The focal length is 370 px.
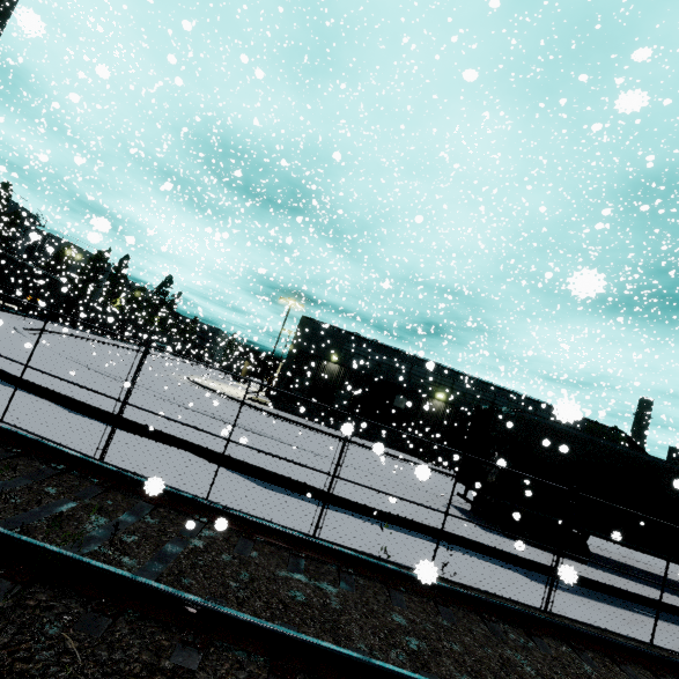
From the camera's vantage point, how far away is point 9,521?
3454 mm

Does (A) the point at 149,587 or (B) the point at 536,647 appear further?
(B) the point at 536,647

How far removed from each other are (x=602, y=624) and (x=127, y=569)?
8.19m

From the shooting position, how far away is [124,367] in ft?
78.8

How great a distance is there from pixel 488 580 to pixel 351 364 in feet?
78.3

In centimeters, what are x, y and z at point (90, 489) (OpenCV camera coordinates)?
(-315, 192, 458)

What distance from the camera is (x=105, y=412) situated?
29.8 feet

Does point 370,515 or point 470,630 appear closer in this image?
point 470,630

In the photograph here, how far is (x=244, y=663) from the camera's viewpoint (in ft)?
8.83

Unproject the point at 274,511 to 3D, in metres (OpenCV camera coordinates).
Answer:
(-1.17, 3.14, 6.58)

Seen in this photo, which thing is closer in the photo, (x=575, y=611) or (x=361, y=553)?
(x=361, y=553)

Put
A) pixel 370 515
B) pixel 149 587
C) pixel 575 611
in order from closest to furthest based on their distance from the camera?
pixel 149 587 < pixel 575 611 < pixel 370 515

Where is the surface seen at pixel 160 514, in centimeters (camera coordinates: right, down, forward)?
(-230, 225, 464)

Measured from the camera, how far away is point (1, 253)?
104 ft

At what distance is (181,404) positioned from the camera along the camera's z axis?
14.2 meters

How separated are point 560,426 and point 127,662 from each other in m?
12.1

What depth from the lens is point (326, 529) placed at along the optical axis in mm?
6634

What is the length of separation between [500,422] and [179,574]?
1072 centimetres

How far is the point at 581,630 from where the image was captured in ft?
16.5

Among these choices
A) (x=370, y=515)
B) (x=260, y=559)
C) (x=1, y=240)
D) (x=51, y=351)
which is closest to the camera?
(x=260, y=559)

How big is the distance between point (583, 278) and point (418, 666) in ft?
12.4

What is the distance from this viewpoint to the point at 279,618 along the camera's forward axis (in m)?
3.39

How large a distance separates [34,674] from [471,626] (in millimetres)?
4517
